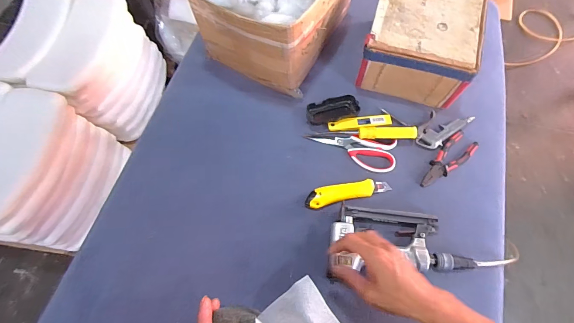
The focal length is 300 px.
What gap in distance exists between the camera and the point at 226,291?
1.853ft

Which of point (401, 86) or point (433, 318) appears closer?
point (433, 318)

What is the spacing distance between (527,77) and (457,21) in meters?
1.371

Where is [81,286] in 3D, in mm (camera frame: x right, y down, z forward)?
(-385, 235, 560)

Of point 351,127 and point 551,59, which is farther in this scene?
point 551,59

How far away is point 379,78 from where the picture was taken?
2.093ft

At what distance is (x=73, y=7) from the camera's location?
1.142m

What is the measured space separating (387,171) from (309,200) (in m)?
0.171

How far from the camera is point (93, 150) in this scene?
1.120m

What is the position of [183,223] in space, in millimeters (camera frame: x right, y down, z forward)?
(-207, 125, 601)

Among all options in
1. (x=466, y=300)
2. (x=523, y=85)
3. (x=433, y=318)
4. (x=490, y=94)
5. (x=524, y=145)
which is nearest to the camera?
(x=433, y=318)

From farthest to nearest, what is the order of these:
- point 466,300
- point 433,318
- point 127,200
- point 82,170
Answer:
point 82,170, point 127,200, point 466,300, point 433,318

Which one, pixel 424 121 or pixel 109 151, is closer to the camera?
pixel 424 121

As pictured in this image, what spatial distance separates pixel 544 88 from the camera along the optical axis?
156.3 cm

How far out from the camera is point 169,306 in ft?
1.867

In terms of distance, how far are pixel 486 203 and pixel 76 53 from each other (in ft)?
4.803

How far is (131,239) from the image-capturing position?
57.5cm

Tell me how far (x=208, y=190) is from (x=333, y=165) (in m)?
0.260

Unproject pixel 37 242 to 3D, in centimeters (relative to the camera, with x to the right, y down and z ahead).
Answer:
(-84.7, 27.4, 101.7)

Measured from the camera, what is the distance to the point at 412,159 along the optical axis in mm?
608

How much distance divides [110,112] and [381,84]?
105.2 cm

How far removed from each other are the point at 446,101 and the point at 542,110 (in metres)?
1.294

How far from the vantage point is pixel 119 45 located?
1.197 meters
